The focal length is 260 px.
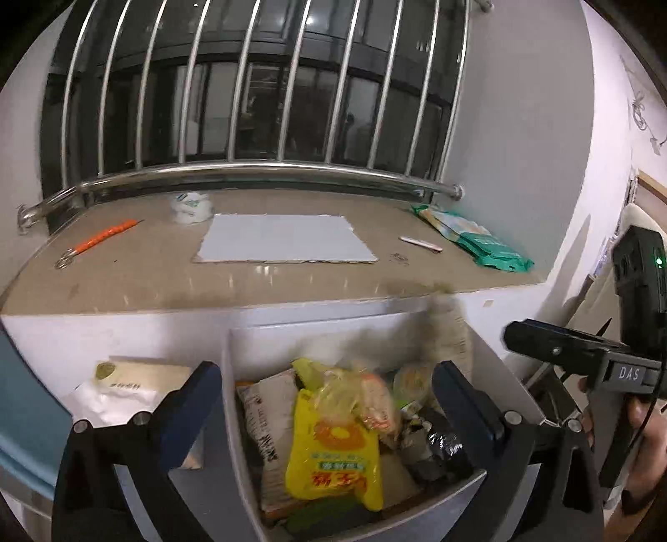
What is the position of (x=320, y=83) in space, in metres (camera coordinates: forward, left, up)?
(0.529, 0.020, 0.552)

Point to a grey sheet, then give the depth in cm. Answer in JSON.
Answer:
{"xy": [288, 244], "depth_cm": 39.6}

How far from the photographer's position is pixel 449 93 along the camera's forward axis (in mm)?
631

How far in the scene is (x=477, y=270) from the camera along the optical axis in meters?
0.453

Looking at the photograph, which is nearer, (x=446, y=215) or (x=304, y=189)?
(x=446, y=215)

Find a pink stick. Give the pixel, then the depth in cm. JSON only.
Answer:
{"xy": [421, 243], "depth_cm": 48.8}

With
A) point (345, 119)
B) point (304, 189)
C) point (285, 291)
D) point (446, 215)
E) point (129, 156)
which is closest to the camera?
point (285, 291)

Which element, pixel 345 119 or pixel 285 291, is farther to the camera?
pixel 345 119

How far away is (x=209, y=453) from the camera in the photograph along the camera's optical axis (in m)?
0.218

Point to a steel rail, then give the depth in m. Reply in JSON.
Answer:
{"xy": [250, 166], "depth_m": 0.553}

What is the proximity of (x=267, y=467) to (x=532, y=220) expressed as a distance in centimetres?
76.8

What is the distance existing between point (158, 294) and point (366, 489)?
29.0cm

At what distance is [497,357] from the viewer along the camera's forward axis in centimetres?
24.6

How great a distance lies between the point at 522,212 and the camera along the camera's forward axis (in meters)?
0.542

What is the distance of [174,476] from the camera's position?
18.1cm

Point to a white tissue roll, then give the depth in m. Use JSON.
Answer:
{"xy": [190, 207], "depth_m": 0.415}

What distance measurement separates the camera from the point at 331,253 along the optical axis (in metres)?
0.388

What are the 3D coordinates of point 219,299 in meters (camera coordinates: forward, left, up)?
(0.267, 0.121, -0.012)

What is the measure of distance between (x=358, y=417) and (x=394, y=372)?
0.152 m

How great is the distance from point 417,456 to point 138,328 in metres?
0.325

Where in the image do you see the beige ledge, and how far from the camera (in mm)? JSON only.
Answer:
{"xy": [125, 275], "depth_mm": 270}

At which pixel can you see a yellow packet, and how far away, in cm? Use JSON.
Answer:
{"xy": [334, 455], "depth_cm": 16.9}

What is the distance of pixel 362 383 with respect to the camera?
25.2 cm
